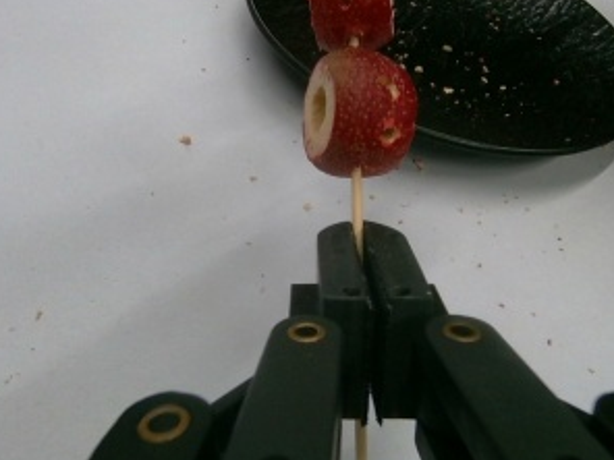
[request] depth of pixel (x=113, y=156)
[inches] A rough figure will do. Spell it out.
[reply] seven inches
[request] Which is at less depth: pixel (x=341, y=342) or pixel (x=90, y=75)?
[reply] pixel (x=341, y=342)
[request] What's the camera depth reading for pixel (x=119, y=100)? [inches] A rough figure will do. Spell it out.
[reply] seven inches
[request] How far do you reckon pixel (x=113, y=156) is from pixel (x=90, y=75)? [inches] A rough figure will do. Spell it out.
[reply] two inches
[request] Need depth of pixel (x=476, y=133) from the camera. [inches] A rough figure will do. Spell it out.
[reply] seven inches
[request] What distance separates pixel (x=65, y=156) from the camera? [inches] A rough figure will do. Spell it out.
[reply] six inches
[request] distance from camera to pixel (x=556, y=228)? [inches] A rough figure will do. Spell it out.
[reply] seven inches
